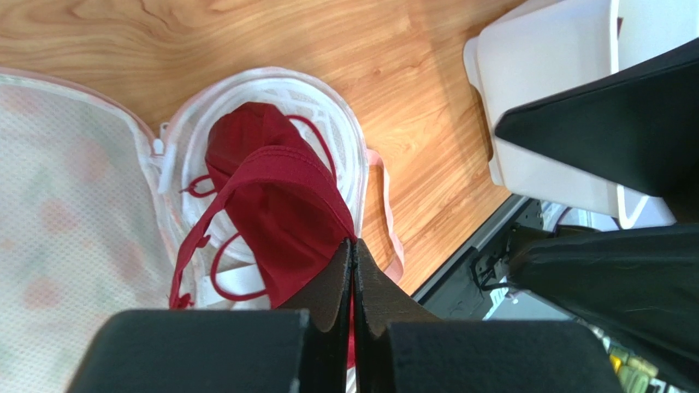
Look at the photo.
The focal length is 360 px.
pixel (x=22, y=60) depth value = 20.3 cm
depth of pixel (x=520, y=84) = 39.6 cm
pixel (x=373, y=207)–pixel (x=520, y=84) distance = 21.6 cm
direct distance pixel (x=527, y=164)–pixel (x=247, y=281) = 36.5 cm
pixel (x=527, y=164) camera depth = 44.9 cm
